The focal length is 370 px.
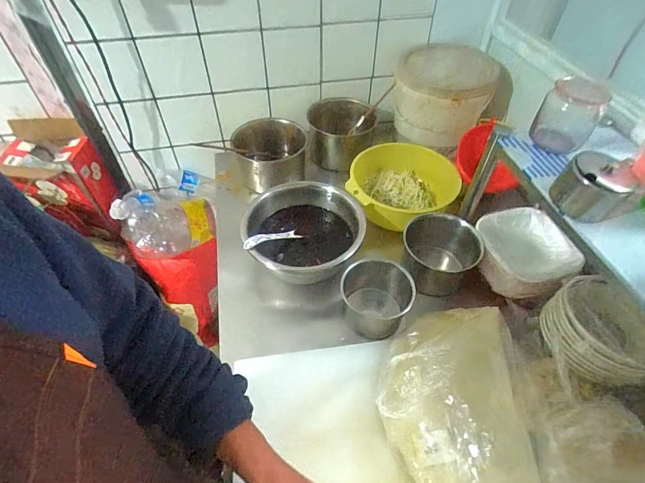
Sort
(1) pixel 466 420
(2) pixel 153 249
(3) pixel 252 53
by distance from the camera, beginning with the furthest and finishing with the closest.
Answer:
(2) pixel 153 249 > (3) pixel 252 53 > (1) pixel 466 420

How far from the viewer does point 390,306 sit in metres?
0.782

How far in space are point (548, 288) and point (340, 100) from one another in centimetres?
79.9

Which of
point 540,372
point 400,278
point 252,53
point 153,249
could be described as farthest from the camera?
point 153,249

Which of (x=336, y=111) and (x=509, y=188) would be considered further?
(x=336, y=111)

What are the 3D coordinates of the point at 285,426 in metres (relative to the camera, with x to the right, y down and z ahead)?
(-0.061, 0.302, 0.602)

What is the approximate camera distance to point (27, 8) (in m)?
0.844

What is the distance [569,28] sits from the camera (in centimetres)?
101.9

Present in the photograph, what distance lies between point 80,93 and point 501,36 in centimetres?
118.6

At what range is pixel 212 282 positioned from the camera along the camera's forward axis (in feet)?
3.834

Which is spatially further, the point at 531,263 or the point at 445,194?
the point at 445,194

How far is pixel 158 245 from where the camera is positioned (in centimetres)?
108.3

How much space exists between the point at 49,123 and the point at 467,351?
49.61 inches

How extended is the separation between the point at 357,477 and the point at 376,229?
533 mm

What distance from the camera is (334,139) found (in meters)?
1.050

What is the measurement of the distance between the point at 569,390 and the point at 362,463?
35.1 centimetres

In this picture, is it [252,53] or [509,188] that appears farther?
[252,53]

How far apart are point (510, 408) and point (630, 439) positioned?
14.9cm

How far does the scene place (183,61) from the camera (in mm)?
969

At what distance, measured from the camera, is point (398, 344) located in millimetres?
670

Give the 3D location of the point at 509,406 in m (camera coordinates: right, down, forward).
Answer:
(0.299, 0.265, 0.591)

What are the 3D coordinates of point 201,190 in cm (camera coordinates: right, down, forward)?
(-41.5, -17.4, 126.6)

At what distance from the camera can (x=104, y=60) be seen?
2.942 feet
